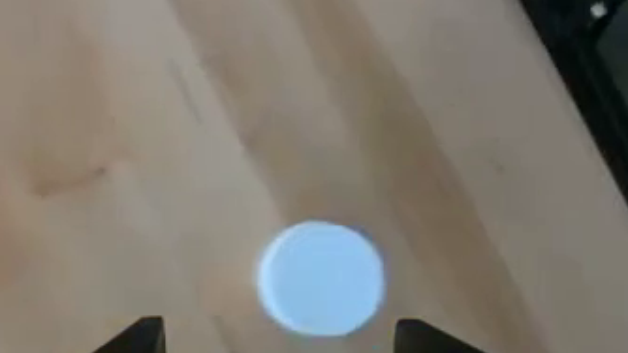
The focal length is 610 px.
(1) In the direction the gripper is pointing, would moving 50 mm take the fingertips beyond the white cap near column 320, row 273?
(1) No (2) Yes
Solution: 1
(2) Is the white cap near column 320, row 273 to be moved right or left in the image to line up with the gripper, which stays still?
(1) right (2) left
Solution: 2
